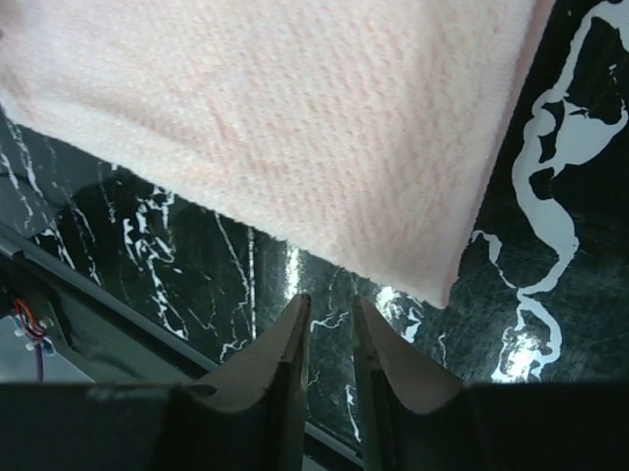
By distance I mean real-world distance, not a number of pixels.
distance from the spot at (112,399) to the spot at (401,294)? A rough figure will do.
157 millimeters.
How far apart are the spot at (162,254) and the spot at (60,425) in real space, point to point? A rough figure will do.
258 millimeters.
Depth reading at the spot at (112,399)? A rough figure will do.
34 millimeters.
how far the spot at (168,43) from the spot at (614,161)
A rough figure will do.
154 millimeters.
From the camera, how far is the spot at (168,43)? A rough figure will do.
171 millimeters.
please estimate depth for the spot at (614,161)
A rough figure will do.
117 millimeters.
